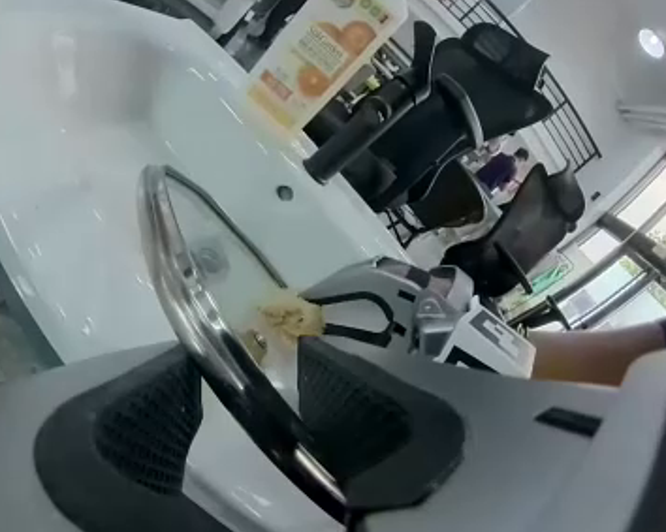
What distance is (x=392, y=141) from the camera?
2.428 ft

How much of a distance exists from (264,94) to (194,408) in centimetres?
31.9

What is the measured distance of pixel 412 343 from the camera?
0.24m

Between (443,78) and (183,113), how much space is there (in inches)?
19.11

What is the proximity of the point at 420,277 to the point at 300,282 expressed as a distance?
15.3 cm

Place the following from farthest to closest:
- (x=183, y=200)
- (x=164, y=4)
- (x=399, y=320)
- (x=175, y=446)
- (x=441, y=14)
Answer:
(x=441, y=14) > (x=164, y=4) > (x=183, y=200) > (x=399, y=320) > (x=175, y=446)

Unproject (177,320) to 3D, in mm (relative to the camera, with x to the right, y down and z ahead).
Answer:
(-53, 21, 91)

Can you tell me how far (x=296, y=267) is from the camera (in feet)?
1.17

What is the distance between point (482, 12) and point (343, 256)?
6.47m

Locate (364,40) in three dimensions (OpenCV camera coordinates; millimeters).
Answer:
(48, -238, 255)

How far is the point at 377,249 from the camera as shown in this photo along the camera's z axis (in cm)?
37.4

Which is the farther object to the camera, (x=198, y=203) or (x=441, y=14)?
(x=441, y=14)

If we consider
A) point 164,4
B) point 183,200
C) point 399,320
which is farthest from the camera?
point 164,4

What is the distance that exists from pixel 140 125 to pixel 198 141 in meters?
0.09

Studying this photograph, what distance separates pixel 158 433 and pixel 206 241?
26.8 cm

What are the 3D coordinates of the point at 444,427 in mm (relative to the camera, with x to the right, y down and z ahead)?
(27, 38, 67)

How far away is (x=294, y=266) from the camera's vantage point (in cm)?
35.7

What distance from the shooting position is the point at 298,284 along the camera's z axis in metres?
0.36

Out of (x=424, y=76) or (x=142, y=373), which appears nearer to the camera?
(x=142, y=373)

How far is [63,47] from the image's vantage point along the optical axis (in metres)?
0.13

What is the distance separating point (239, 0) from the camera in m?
0.68

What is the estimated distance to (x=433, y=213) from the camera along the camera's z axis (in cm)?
115.3

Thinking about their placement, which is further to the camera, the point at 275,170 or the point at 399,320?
the point at 275,170
